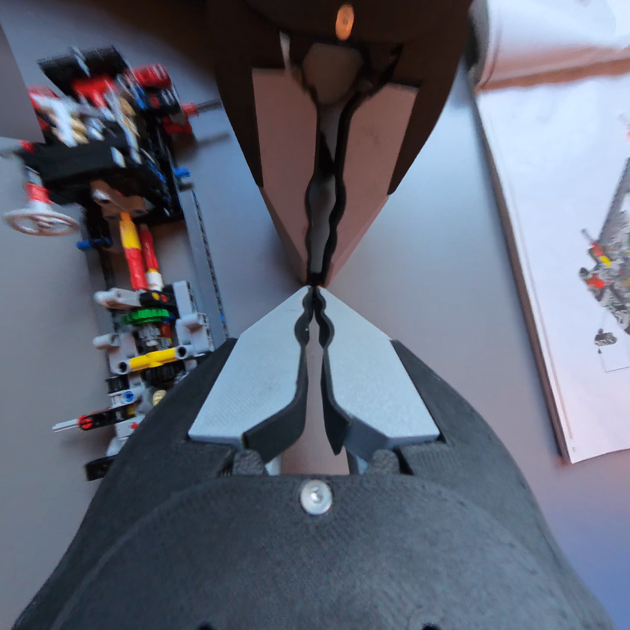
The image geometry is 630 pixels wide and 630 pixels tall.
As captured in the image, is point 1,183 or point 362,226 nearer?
point 362,226

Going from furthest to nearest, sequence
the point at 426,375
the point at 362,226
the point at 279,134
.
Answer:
the point at 362,226, the point at 279,134, the point at 426,375

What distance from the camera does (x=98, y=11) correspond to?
18.5 cm

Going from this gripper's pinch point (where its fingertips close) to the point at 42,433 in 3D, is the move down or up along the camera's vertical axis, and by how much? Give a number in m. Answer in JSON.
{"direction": "down", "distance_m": 0.087}

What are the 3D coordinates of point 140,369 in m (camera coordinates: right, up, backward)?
(-0.100, -0.032, -0.152)

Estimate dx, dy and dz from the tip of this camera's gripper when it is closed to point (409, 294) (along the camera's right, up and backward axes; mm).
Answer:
(64, 0, -25)

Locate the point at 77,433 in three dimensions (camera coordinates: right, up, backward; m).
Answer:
(-0.148, -0.074, -0.165)

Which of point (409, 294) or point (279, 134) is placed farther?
point (409, 294)

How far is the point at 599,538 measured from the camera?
6.61 inches

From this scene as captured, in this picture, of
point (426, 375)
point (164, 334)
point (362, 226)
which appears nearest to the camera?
point (426, 375)

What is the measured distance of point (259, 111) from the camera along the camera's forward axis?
0.107 meters

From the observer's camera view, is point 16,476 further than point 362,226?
Yes

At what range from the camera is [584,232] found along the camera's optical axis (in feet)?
0.590

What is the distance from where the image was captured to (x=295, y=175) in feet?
0.402

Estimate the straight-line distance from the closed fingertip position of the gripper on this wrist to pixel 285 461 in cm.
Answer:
10.9

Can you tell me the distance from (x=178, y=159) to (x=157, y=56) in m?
0.076

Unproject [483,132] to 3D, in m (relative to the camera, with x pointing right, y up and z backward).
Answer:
(0.117, 0.127, -0.184)

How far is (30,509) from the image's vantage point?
6.31 inches

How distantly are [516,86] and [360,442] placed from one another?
262 millimetres

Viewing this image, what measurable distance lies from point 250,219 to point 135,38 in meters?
0.153

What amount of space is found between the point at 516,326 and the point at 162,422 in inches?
8.18

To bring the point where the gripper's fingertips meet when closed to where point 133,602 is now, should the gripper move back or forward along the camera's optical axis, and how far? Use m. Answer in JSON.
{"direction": "back", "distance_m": 0.115}

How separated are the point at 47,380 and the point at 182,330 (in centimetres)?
9.8

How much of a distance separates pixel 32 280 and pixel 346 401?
22.0 centimetres

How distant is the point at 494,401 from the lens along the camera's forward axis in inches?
6.84

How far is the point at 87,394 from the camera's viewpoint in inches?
6.57

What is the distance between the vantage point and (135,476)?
0.056 m
